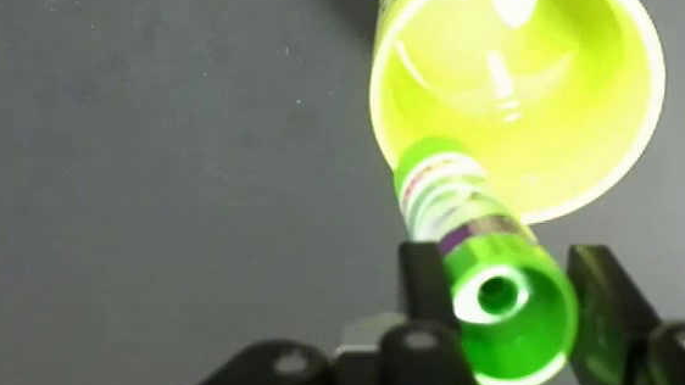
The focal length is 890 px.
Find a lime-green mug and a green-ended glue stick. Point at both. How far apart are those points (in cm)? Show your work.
Lime-green mug: pixel (516, 48), depth: about 34.3 cm
Green-ended glue stick: pixel (516, 301), depth: about 17.3 cm
Difference in the image plane: about 8.5 cm
Depth difference = 34.3 - 17.3 = 17.0 cm
Distance = sqrt(difference in the image plane^2 + depth difference^2) = sqrt(8.5^2 + 17.0^2) = 19.0 cm
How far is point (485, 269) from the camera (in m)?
0.167
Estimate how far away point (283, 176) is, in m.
0.384
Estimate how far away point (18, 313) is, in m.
0.425
